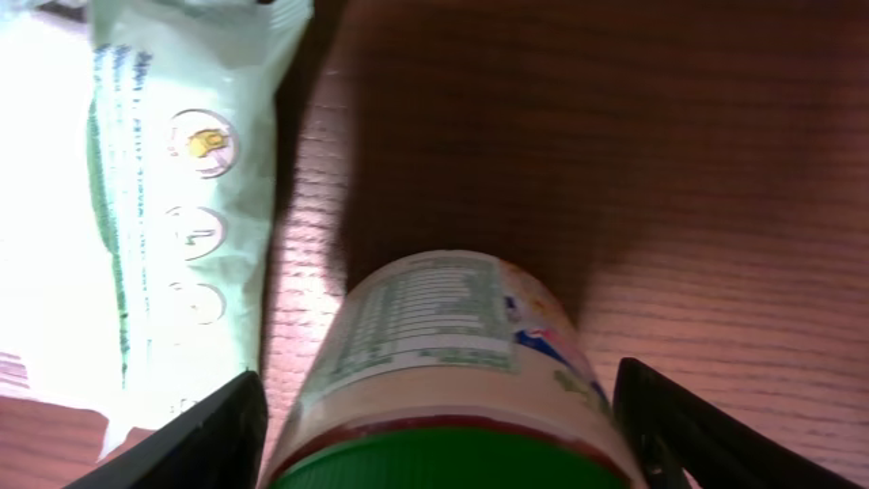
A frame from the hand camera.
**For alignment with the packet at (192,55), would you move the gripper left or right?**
left

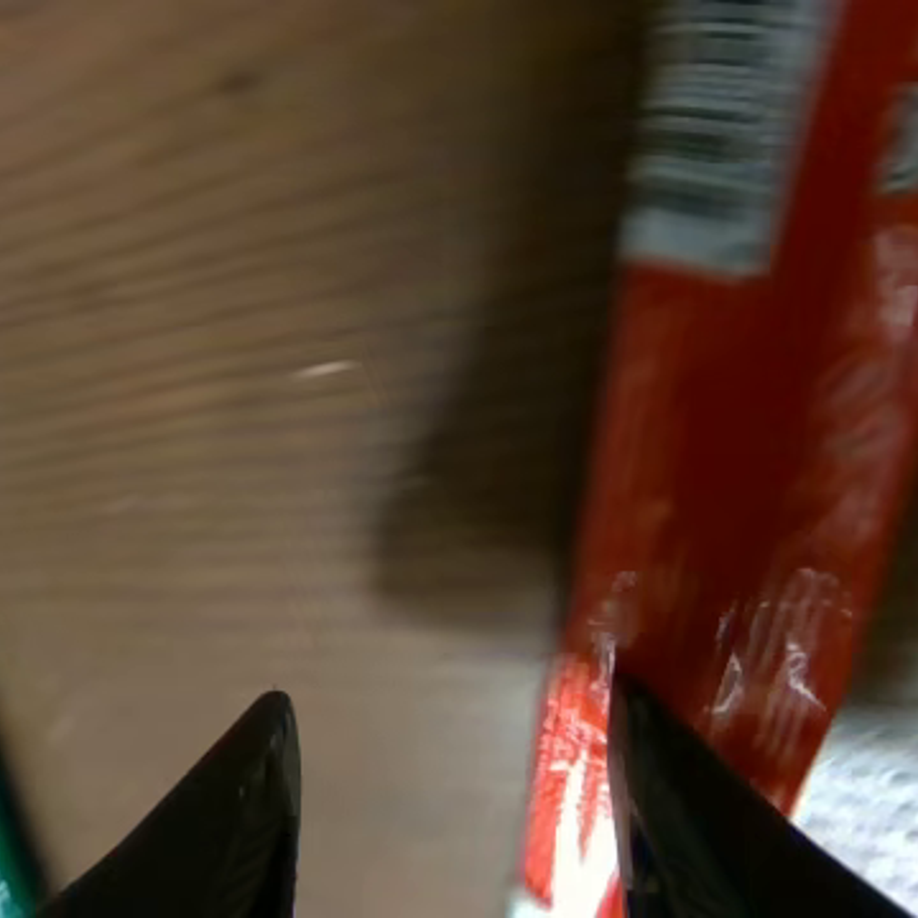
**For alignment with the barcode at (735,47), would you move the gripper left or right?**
right

